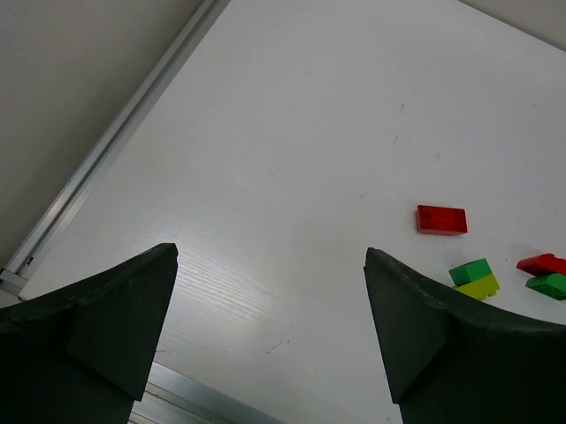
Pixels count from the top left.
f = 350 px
Q1. If this photo were mirrored horizontally, on which side of the gripper would the red lego at <435, 220> appear, right or left?
A1. Left.

Q2. Taking x to grow rightward, would the offset dx = x_centre - x_object for the red lego at <435, 220> be positive or negative?
A2. Negative.

Q3. To bring the yellow-green lego at <484, 287> within the gripper's grasp, should the gripper travel toward the camera image's right side?
A3. Yes.

Q4. Suppose the planner flips the frame vertically. Which side, right or left, holds the yellow-green lego at <484, 287>?
A4. Right.

